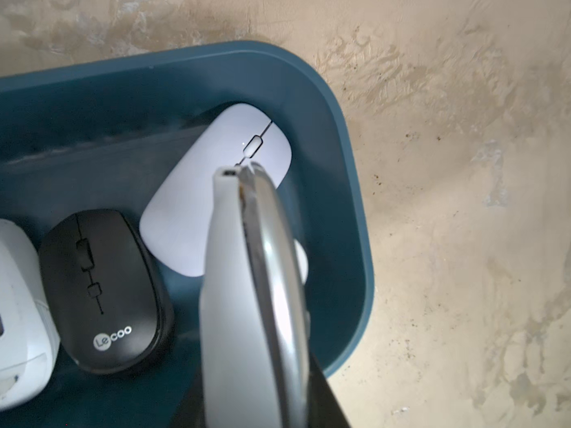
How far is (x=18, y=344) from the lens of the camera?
0.12 meters

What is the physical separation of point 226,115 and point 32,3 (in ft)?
0.40

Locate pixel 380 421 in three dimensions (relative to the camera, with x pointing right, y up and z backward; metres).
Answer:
(0.075, -0.156, -0.232)

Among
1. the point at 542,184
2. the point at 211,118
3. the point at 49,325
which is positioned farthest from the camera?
the point at 542,184

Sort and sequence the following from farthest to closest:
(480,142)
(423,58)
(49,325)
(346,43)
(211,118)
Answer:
(480,142) → (423,58) → (346,43) → (211,118) → (49,325)

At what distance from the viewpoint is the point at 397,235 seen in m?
0.23

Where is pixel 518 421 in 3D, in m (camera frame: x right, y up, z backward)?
(0.212, -0.178, -0.278)

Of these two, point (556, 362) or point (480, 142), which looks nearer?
point (480, 142)

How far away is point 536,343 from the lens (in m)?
0.28

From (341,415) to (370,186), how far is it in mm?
168

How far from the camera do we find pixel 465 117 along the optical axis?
0.24 metres

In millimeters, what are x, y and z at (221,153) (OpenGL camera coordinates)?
(-39, 34, -160)

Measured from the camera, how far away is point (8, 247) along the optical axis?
0.420 feet

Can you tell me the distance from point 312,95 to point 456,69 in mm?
165

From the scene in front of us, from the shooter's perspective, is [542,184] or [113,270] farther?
[542,184]

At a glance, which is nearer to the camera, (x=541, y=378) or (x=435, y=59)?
(x=435, y=59)

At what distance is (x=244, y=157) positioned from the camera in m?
0.16

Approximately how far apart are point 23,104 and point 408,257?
0.25 metres

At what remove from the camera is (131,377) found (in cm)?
15.9

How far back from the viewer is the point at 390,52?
21.1 centimetres

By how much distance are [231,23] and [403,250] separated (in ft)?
0.66

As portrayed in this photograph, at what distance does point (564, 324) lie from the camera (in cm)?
28.7

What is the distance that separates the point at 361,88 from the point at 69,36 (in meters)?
0.19
